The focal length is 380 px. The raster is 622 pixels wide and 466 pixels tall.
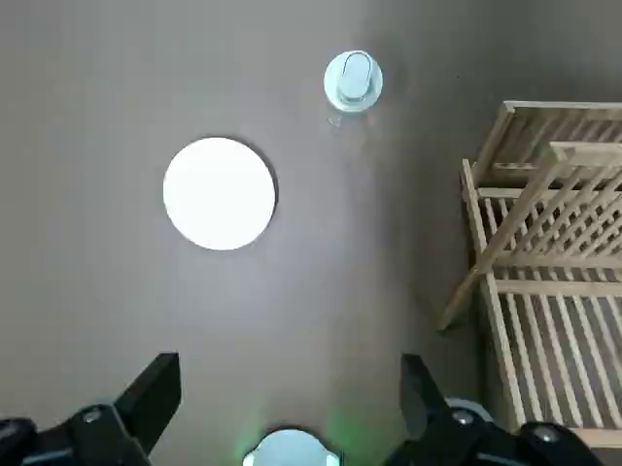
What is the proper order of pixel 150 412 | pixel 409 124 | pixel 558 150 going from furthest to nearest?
pixel 409 124 → pixel 558 150 → pixel 150 412

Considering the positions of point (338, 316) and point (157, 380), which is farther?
point (338, 316)

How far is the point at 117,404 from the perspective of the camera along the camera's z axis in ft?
0.358

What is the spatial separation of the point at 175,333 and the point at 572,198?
0.649 meters

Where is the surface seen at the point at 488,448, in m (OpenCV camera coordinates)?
(0.042, 0.050, 0.089)

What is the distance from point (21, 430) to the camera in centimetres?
9.2

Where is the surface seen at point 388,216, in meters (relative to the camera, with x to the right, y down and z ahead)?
(0.127, -0.036, 0.635)

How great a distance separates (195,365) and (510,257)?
0.566m

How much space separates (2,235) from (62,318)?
0.180 m

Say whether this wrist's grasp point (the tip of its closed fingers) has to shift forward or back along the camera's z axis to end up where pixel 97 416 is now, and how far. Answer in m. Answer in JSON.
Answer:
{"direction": "back", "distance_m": 0.059}

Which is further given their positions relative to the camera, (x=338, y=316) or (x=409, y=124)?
(x=338, y=316)

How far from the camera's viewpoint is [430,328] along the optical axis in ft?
2.206

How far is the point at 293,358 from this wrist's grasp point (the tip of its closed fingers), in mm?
567

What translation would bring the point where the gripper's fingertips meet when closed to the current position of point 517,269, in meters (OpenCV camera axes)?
(0.291, -0.008, 0.361)

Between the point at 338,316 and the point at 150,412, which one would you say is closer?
the point at 150,412

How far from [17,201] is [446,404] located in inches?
30.67

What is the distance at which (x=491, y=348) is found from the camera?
0.675 metres

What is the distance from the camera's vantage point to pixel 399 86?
1.939 ft

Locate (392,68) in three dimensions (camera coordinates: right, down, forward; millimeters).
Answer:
(124, -266, 585)

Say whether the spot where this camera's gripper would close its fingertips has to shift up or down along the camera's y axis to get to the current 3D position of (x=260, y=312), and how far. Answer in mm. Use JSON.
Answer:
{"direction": "down", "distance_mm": 82}

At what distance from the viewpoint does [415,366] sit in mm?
126

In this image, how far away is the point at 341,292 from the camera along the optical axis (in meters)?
0.666

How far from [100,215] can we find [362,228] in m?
0.453

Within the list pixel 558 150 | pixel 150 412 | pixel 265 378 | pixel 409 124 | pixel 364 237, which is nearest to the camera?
pixel 150 412

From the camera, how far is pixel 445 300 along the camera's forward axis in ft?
2.168

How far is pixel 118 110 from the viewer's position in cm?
60.9

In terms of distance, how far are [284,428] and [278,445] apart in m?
0.030
